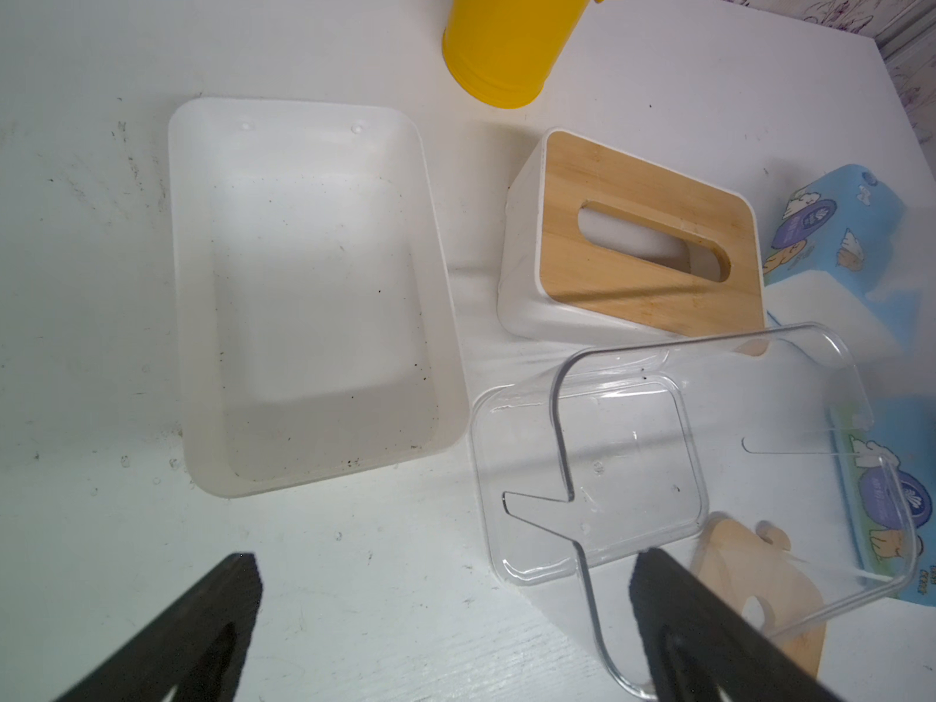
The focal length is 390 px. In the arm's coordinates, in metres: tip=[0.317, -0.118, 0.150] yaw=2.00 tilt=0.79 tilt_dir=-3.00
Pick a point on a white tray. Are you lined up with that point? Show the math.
White tray: pixel (324, 388)
Going straight down, the gripper lands at: (380, 510)
Offset right in the picture: about -0.036 m
Offset up in the picture: about 0.065 m
Picture right, in the arm's axes = (cos(yaw), sin(yaw)) = (cos(2.00), sin(2.00)) = (-0.416, 0.909)
Picture up, in the arm's axes = (-sin(yaw), cos(yaw)) = (-0.909, -0.416)
Move = offset right * picture right + offset up * picture up = -0.036 * (-0.416, 0.909) + 0.065 * (-0.909, -0.416) = (-0.044, -0.060) m
Goal = tip + move = (0.317, -0.118) + (-0.044, -0.060) = (0.273, -0.178) m
Length of the move = sqrt((-0.044)^2 + (-0.060)^2) = 0.074 m
Lined up (within 0.02 m)? 0.074 >= 0.02, so no
